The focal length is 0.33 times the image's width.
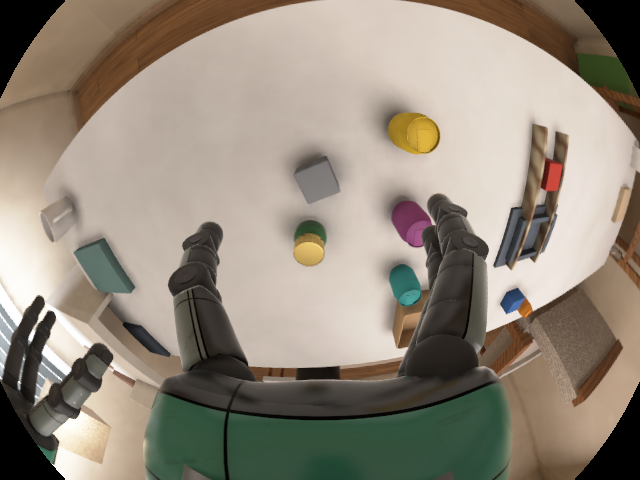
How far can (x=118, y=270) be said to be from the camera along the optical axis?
1.082 feet

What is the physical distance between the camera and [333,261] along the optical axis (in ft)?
1.045

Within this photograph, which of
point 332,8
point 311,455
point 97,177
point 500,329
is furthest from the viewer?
point 500,329

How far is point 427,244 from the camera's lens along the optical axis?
0.118m

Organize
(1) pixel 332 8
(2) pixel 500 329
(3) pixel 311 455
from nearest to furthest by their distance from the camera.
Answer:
(3) pixel 311 455 < (1) pixel 332 8 < (2) pixel 500 329

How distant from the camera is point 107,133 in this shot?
187 mm

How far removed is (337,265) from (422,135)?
0.220 metres

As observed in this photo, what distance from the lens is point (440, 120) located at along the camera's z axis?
0.661 feet

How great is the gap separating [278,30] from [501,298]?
27.29 inches

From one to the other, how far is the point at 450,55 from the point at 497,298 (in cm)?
53.4

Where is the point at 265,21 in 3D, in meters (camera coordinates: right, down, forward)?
(-0.062, -0.247, 0.140)

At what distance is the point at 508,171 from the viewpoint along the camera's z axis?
8.89 inches

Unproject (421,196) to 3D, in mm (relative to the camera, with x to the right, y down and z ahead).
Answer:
(137, -59, 259)

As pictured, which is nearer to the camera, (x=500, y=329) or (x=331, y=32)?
(x=331, y=32)

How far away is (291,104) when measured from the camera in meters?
0.201

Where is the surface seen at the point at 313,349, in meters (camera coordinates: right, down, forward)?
(-0.016, 0.269, 0.471)

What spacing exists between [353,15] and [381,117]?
13.5cm

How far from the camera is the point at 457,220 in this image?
3.25 inches

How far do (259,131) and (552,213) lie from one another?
1.730 feet

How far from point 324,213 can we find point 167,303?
43.5cm

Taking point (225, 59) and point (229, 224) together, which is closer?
point (225, 59)

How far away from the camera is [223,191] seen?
257mm

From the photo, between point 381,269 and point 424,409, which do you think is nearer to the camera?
point 424,409
